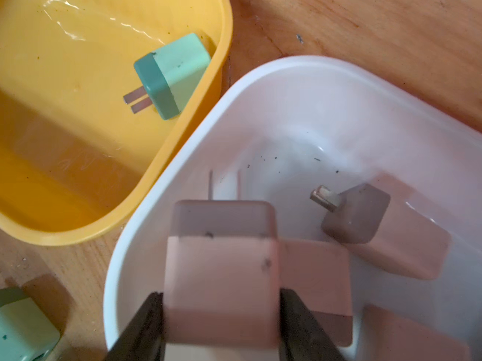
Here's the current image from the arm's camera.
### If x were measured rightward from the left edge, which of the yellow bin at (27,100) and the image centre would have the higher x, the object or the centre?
the centre

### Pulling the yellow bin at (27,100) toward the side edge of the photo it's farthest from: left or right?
right

